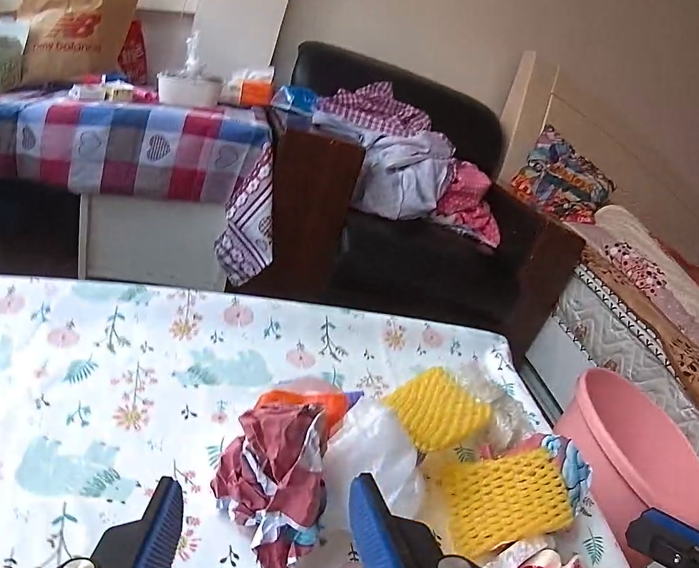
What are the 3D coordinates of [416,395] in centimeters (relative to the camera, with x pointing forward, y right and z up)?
(27.8, 4.5, -7.0)

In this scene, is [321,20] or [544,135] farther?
[544,135]

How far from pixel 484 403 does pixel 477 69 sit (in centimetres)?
167.8

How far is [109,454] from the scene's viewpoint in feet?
0.642

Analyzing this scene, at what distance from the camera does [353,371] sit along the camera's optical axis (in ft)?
1.106

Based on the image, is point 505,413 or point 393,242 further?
point 393,242

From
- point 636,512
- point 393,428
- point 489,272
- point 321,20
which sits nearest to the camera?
point 393,428

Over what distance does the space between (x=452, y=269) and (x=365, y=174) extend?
0.327 meters

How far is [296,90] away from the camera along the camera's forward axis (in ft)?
3.986

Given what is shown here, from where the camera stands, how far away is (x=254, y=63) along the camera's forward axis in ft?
4.351

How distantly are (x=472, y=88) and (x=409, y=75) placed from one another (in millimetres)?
336

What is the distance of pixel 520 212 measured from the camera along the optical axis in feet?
4.089

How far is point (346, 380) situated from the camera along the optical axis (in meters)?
0.326

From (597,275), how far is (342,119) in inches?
34.92

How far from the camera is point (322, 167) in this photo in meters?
0.930

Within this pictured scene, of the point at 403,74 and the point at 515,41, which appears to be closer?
the point at 403,74

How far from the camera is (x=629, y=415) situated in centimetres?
46.0

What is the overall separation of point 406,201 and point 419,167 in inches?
5.11

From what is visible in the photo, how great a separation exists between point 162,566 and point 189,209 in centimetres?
96.3

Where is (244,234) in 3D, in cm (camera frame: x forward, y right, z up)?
(94.5, -22.5, 11.2)

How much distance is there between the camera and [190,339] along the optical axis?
301 millimetres

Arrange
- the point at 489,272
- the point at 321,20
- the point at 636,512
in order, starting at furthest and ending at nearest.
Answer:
1. the point at 321,20
2. the point at 489,272
3. the point at 636,512

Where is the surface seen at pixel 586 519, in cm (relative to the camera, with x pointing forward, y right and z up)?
(27.4, 19.6, -16.7)
